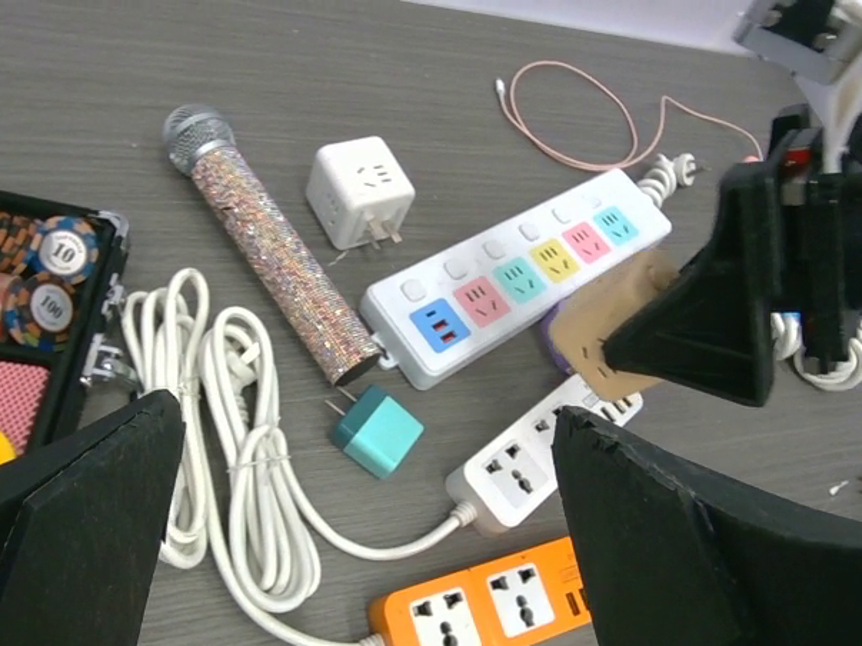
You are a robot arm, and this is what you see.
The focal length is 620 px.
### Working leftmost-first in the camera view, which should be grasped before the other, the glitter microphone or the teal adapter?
the glitter microphone

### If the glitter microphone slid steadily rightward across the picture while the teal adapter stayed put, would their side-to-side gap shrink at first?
yes

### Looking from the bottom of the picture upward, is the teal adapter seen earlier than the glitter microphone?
yes

